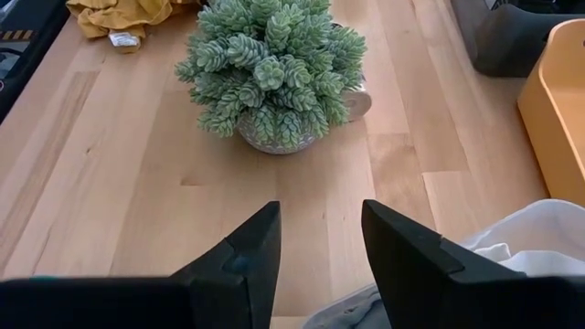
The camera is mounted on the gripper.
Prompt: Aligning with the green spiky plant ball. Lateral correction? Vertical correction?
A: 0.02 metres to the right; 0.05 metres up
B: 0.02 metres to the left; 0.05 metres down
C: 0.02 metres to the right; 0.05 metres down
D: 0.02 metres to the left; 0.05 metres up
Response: D: 0.02 metres to the left; 0.05 metres up

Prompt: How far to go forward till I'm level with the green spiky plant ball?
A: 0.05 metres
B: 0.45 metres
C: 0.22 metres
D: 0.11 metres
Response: D: 0.11 metres

